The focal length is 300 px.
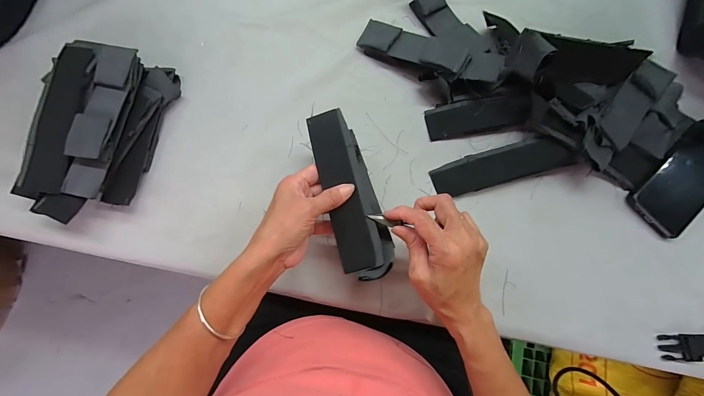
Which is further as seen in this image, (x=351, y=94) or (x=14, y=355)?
(x=14, y=355)

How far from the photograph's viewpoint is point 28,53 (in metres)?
0.436

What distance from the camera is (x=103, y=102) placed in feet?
1.226

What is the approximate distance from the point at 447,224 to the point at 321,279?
18.3 centimetres

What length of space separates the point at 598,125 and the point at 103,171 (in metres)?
0.623

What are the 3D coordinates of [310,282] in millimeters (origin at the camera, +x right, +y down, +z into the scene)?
(-53, 109, 382)

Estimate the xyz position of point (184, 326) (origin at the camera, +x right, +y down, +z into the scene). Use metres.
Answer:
(-0.149, 0.115, 0.263)

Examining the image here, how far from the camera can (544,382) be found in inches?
34.79

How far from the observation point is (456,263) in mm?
263

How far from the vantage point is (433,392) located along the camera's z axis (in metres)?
0.330

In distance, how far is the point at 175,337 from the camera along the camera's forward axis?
0.859 feet

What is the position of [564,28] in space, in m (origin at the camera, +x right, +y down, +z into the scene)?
(0.310, -0.247, 0.431)

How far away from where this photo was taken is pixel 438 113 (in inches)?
16.20

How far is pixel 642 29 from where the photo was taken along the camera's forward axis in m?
0.404

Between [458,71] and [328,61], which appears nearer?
[458,71]

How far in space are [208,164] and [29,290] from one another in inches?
51.71

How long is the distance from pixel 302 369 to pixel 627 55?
55.3cm

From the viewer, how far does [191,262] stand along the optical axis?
1.259 feet

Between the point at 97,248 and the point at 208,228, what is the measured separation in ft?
0.492

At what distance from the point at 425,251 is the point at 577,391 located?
827mm
